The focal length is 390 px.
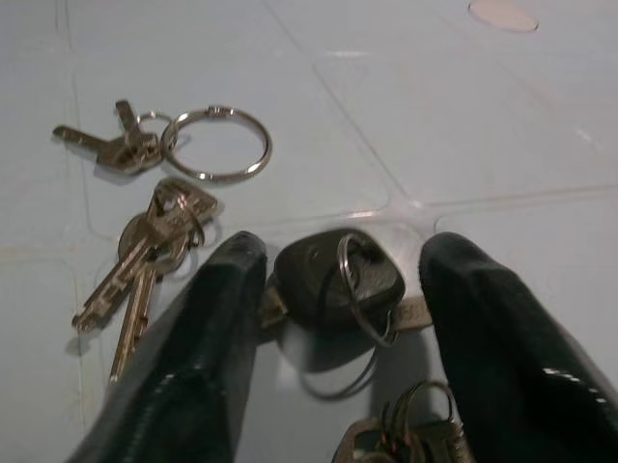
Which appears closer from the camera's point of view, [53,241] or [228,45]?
[53,241]

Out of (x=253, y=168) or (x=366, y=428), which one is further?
(x=253, y=168)

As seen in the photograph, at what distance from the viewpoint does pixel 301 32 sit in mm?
223

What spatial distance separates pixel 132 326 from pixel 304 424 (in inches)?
2.04

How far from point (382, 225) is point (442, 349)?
0.055 metres

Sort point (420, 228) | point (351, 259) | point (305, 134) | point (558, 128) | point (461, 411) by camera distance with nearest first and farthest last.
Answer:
point (461, 411) < point (351, 259) < point (420, 228) < point (305, 134) < point (558, 128)

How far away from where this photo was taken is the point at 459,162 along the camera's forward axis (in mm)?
167

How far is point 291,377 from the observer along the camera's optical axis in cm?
10.3

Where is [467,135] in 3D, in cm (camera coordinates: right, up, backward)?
(7.3, 4.1, -18.0)

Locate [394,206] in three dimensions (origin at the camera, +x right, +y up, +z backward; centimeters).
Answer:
(3.2, 0.7, -14.6)

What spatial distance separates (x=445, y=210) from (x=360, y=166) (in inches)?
1.46

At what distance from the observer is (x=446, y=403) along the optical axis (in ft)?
0.332

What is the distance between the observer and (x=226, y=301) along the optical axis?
6.8 cm

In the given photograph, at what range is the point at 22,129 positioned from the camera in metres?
0.150

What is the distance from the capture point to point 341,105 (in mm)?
183

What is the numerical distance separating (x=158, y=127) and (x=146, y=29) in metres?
0.083

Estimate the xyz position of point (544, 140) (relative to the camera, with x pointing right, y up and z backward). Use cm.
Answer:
(11.1, 4.0, -18.5)

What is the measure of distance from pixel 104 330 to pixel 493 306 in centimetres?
9.6

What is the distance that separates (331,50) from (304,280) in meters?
0.154

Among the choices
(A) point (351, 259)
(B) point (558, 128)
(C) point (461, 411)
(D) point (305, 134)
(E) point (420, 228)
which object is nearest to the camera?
(C) point (461, 411)

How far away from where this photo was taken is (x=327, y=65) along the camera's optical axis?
204mm

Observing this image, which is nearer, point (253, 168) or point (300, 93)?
point (253, 168)

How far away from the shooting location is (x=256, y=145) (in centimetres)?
15.8
